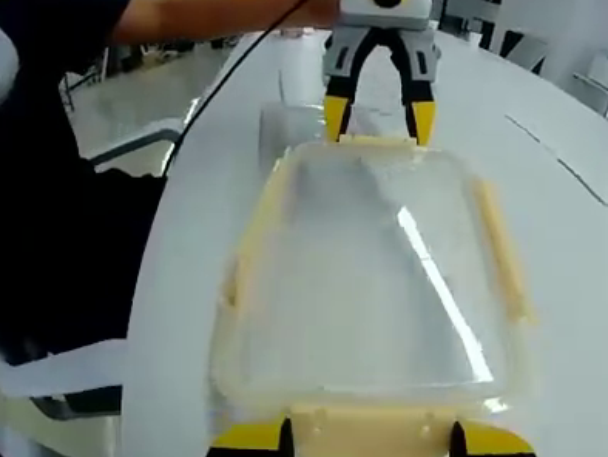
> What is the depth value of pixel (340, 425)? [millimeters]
105
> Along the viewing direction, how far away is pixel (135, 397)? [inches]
6.9
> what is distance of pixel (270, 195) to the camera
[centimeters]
21.7
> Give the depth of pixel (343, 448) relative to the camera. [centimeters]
10.2
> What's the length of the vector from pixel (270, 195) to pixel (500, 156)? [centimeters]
35.5
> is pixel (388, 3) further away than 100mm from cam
Yep
